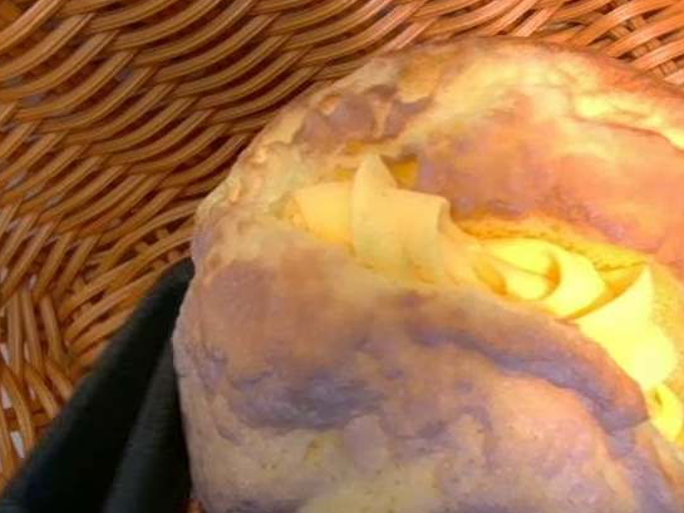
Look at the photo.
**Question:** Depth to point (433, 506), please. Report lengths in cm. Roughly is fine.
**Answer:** Maybe 7cm.

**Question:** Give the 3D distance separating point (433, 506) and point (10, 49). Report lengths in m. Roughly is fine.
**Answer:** It's about 0.12m.

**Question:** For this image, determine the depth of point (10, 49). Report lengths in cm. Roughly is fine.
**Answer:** I'd estimate 15cm.

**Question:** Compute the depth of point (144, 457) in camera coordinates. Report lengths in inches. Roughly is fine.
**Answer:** Roughly 3in from the viewpoint.

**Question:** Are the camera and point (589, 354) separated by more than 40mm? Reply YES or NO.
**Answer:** YES

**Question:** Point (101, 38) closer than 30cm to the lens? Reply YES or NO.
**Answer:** YES

